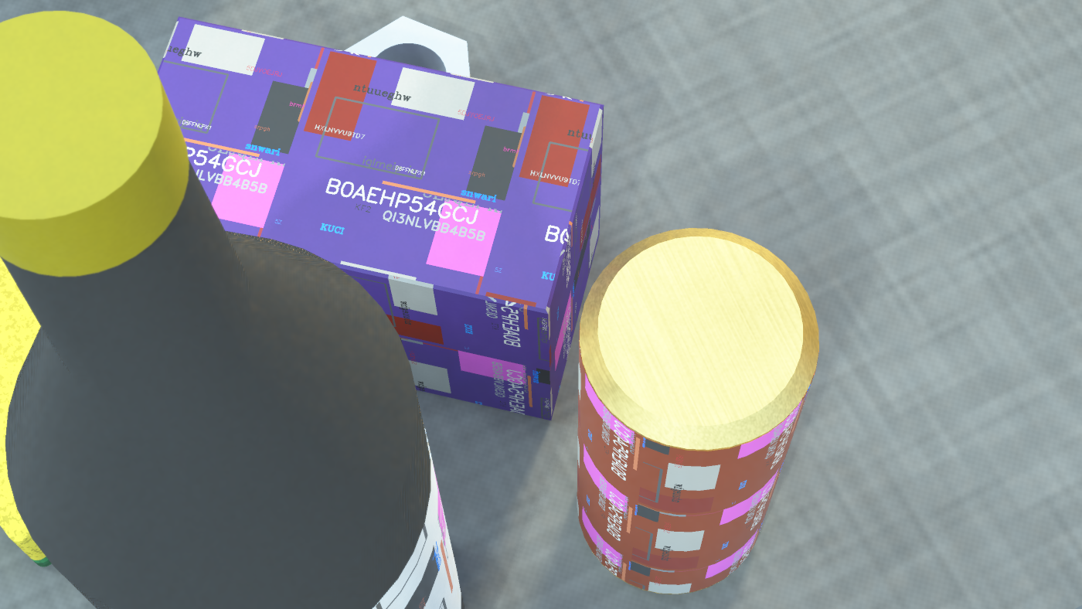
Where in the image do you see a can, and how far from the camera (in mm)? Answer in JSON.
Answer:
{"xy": [688, 403], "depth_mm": 386}

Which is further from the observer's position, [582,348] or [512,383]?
[512,383]

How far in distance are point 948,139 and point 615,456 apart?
0.205m

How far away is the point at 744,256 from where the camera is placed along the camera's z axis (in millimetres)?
400

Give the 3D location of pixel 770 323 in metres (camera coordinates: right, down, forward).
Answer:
(0.050, 0.004, 0.394)

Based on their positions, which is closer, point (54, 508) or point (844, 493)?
point (54, 508)

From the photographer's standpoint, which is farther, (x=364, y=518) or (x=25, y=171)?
(x=364, y=518)

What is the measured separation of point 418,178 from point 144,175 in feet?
0.802

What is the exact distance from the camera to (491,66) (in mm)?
575

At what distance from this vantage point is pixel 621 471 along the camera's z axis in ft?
1.375

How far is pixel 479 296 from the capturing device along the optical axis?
0.455 m

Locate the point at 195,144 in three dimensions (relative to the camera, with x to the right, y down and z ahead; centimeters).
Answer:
(-9.1, -4.2, 47.3)

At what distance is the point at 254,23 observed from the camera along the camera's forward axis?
1.912ft

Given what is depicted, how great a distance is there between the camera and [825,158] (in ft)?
1.838

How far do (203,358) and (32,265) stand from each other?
0.043m

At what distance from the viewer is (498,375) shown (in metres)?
0.502

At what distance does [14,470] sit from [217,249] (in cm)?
8.6

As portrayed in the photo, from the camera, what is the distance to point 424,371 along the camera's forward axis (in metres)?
0.514
